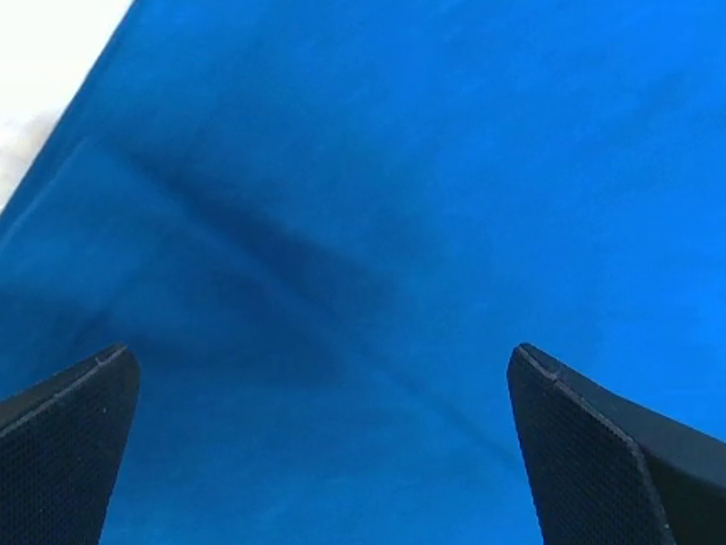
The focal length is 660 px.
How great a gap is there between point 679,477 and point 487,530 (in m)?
0.14

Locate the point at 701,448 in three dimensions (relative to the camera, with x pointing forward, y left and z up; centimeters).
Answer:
(8.7, -4.5, -2.3)

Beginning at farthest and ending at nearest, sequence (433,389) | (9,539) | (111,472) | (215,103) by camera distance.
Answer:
(433,389) → (215,103) → (111,472) → (9,539)

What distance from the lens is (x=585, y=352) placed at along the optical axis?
197 mm

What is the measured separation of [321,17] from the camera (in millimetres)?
156

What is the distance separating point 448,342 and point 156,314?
7.9 cm

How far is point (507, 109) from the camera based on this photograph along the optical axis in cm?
17.5

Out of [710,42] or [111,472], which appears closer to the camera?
[111,472]

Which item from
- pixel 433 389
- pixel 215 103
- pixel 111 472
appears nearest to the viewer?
pixel 111 472

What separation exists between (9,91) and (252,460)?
106mm

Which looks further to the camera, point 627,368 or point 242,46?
point 627,368

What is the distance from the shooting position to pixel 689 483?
0.240 feet

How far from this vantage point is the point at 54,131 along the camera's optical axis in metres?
0.14

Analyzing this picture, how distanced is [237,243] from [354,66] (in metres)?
0.05

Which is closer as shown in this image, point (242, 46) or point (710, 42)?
point (242, 46)

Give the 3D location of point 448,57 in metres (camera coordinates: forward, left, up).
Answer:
(0.167, -0.022, 0.054)

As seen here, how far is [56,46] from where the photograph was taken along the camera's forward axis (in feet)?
0.47

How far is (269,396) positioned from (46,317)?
0.06 m

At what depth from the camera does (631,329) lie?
20.1 cm

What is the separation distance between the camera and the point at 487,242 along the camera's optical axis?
0.592ft

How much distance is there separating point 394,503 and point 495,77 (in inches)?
4.76

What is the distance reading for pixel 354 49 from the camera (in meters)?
0.16

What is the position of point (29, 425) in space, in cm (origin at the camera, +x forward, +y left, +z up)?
(9.8, 5.1, -2.3)
